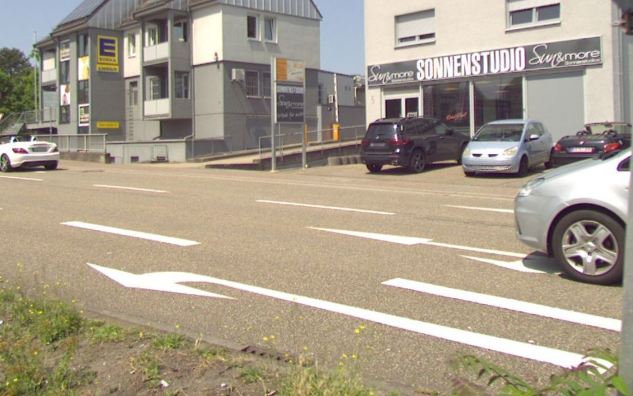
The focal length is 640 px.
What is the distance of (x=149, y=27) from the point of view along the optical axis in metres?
38.2

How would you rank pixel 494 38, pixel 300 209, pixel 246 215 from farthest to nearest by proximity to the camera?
pixel 494 38, pixel 300 209, pixel 246 215

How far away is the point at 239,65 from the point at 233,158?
5472 millimetres

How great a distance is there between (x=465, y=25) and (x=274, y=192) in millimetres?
12859

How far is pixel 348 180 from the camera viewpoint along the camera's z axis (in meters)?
18.1

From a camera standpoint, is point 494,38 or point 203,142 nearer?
point 494,38

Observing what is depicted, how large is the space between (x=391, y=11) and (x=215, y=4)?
1183cm

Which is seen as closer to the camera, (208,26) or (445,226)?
(445,226)

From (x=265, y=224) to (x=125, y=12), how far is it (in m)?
35.7

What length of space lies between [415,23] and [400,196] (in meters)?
13.9

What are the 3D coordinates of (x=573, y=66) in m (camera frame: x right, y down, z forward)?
(8.24, -4.12, 20.60)

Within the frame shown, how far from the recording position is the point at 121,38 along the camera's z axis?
4048 cm

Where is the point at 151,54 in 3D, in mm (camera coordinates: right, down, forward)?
(-9556, -7984, 35823)

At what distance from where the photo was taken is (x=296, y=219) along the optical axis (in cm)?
964

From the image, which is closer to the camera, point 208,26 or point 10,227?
point 10,227

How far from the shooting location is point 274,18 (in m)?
35.9

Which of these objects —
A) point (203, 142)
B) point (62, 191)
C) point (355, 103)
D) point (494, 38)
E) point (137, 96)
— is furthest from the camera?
point (355, 103)

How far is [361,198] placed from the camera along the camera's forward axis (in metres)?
12.5

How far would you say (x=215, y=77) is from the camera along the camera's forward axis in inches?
1334

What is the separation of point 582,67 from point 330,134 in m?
20.4

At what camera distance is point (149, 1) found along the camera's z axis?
4099cm

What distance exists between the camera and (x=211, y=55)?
34.0 meters

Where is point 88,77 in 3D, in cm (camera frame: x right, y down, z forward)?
(-1443, -732, 3920)
